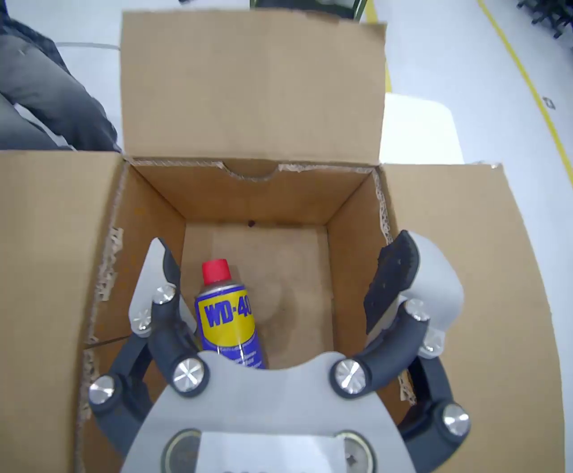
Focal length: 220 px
Which object, pixel x=488, y=70 or the open box at x=250, y=89, has more distance to the camera?
=> pixel x=488, y=70
How much distance separates the camera from pixel x=393, y=237?
=> 0.173 metres
From where the camera sits, does pixel x=108, y=69 lie nearer than pixel x=101, y=223? Yes or no?
=> no
